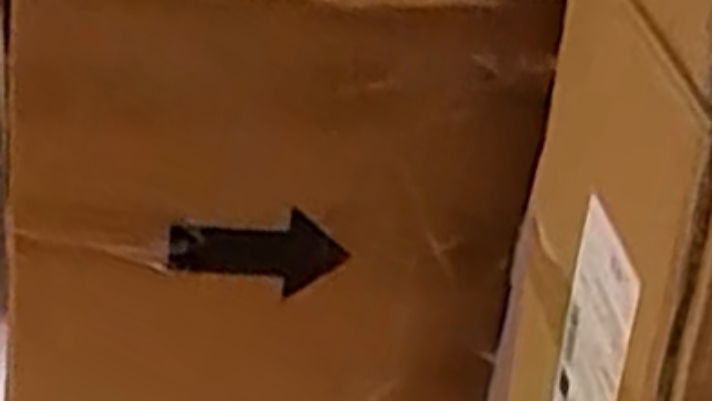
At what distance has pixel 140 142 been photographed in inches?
28.55

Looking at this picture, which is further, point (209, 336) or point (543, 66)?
point (209, 336)

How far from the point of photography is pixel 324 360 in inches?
32.36

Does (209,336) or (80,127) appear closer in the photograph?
(80,127)

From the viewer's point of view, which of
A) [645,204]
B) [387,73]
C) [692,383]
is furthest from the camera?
[645,204]

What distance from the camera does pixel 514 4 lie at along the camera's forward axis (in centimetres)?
69.8

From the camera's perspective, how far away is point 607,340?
0.584m

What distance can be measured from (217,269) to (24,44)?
6.91 inches

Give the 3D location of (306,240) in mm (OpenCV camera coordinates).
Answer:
(-29, 23, 761)

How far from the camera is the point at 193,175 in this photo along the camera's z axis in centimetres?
73.8

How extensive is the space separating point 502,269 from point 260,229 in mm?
142

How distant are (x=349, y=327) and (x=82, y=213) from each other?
181 mm

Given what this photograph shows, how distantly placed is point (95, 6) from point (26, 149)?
0.097 meters

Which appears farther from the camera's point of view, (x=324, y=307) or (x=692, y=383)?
(x=324, y=307)

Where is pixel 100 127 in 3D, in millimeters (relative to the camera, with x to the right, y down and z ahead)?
(-143, -40, 718)

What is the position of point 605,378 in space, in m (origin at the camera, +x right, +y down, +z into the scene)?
(0.106, 0.076, 0.577)

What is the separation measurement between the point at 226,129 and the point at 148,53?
0.063 metres

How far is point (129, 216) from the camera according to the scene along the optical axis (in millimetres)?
736

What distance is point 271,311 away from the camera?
0.793 m

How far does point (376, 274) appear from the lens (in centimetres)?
77.6

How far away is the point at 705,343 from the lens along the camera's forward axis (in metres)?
0.492

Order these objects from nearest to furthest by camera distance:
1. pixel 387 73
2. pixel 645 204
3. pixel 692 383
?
pixel 692 383 → pixel 387 73 → pixel 645 204

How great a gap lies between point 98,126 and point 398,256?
19.0 cm
